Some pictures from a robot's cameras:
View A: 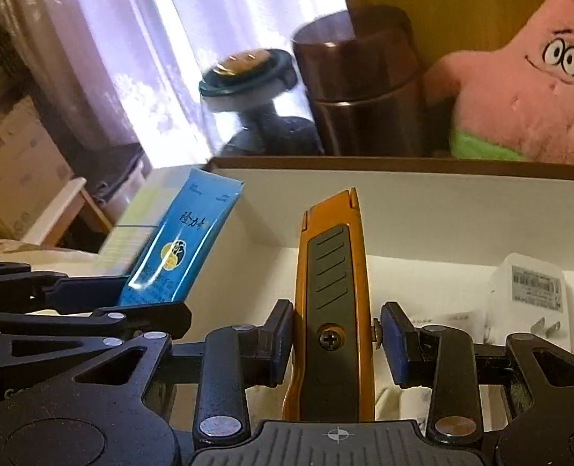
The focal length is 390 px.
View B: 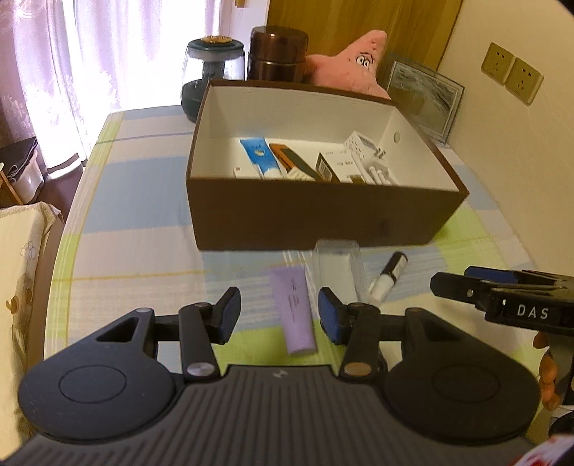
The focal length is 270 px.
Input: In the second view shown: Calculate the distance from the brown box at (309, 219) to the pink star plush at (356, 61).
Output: 16.0 in
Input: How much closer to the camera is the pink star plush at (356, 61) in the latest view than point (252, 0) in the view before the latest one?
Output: 28.0 in
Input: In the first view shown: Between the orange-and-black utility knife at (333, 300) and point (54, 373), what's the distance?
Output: 3.8 in
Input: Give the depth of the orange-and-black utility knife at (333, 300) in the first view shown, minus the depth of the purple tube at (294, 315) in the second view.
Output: -5.0 in
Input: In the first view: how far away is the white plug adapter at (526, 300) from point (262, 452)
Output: 10.0 in
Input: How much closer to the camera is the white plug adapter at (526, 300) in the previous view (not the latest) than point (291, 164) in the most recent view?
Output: 6.8 in
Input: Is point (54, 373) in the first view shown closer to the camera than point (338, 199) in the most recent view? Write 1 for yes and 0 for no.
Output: 1
